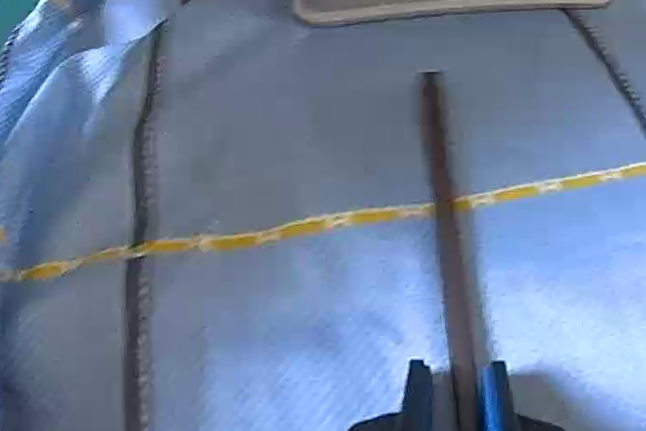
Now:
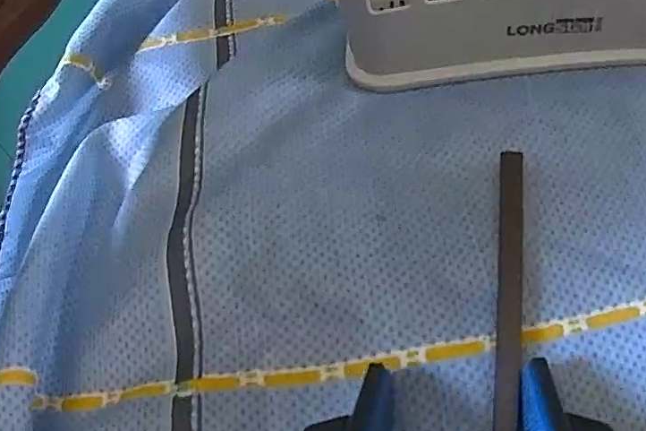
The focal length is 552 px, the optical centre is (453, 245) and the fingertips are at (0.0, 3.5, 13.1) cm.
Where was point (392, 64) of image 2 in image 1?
[333, 2]
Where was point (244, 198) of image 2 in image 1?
[200, 105]
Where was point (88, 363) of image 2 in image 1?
[51, 238]
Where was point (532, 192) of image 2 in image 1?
[454, 103]
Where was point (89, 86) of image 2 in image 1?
[64, 24]
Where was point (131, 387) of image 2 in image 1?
[90, 254]
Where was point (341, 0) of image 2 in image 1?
out of view
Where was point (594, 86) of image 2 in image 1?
[509, 24]
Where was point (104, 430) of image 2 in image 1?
[61, 292]
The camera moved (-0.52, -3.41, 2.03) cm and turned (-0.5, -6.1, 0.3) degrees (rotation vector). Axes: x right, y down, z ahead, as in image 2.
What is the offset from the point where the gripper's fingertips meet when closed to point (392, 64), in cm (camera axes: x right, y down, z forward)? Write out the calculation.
Match in image 1: (333, 2)
Lens distortion: too large to triangulate
Depth by eye ~ 17.5 cm
Right of the camera ~ -2.0 cm
Down from the camera ~ -6.0 cm
Offset = (right, down, depth) - fingertips = (-2.0, -6.0, 17.5) - (0.0, 3.5, 13.1) = (-2.0, -9.5, 4.4) cm
Would the fingertips close on that exact spot? no
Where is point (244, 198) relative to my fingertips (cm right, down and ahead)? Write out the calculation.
Match in image 1: (200, 105)
Lens distortion: too large to triangulate
Depth by eye ~ 15.2 cm
Right of the camera ~ -6.1 cm
Down from the camera ~ -1.4 cm
Offset = (right, down, depth) - fingertips = (-6.1, -1.4, 15.2) - (0.0, 3.5, 13.1) = (-6.1, -4.9, 2.1) cm
Would the fingertips close on that exact spot? no
